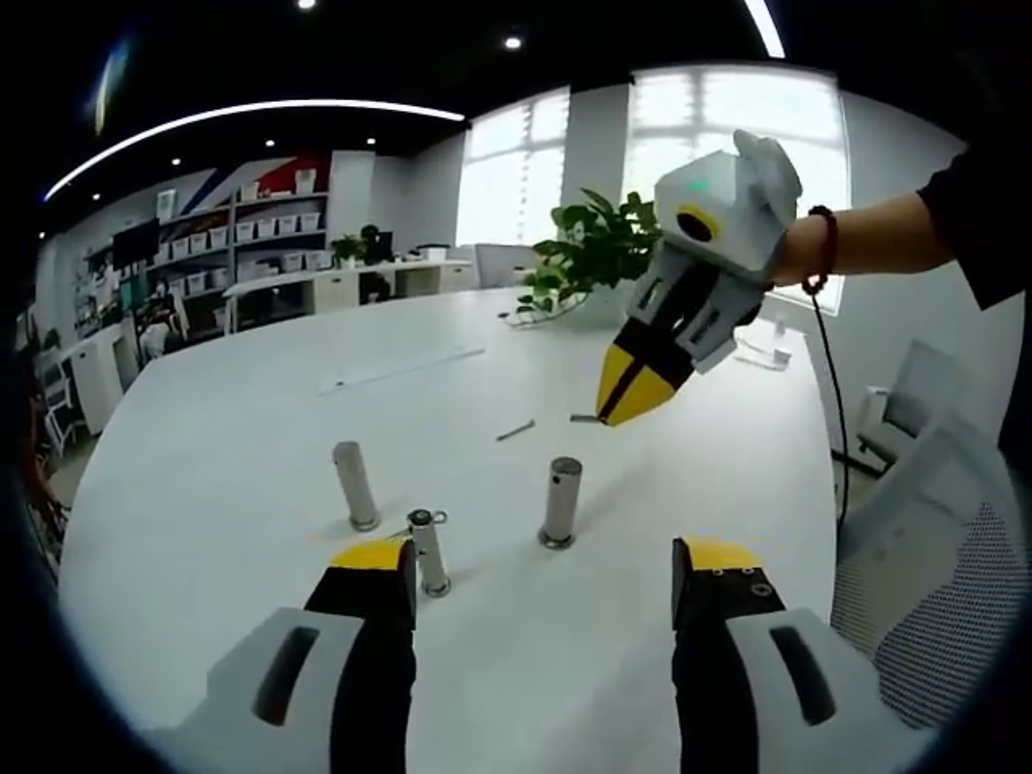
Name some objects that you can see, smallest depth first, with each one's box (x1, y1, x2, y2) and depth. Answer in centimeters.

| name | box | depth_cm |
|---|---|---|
| silver metal cylinder | [408, 510, 452, 597] | 17.0 |
| silver metal cylinder | [332, 442, 381, 532] | 18.8 |
| silver metal cylinder | [539, 456, 582, 550] | 19.4 |
| green potted plant | [516, 189, 661, 324] | 76.5 |
| white desk | [223, 260, 472, 335] | 232.0 |
| white storage bin | [295, 169, 316, 195] | 334.0 |
| white storage bin | [279, 214, 298, 235] | 336.6 |
| white storage bin | [282, 252, 305, 273] | 358.6 |

